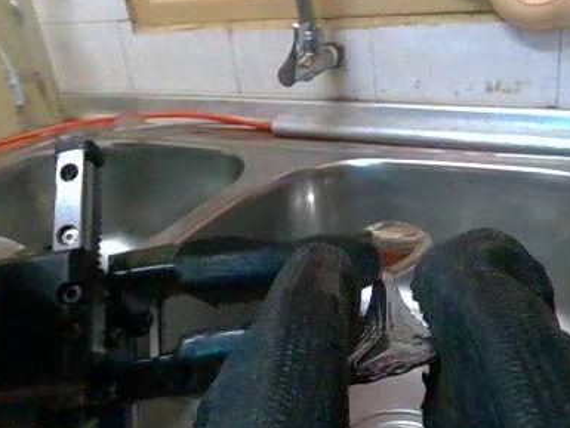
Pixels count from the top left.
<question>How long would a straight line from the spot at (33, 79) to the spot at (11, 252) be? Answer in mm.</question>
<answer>779 millimeters</answer>
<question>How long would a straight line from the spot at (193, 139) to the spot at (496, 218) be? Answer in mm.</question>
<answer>363 millimeters</answer>
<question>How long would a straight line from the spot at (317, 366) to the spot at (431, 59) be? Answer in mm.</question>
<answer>552 millimeters</answer>
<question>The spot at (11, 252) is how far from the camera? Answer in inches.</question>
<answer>7.1 inches</answer>
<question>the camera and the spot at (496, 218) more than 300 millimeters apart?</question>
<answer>yes</answer>
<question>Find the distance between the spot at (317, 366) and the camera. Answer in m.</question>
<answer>0.068 meters</answer>
